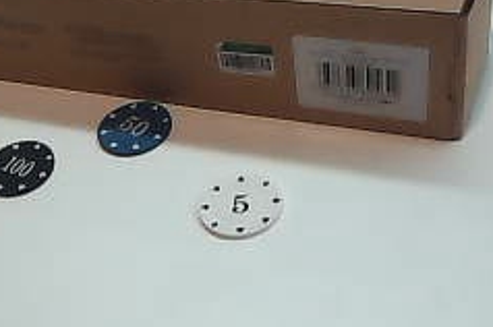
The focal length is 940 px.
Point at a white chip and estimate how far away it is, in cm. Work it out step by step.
Location: (243, 205)
Edges: (197, 205), (282, 205)
Apparent size = 282 - 197 = 85 px
True size ≈ 3.9 cm
Depth = focal length · true size / apparent size = 940 · 3.9 / 85 = 43.1 cm
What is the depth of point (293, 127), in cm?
45.6
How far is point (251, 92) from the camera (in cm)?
45.8
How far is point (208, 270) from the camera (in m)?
0.410
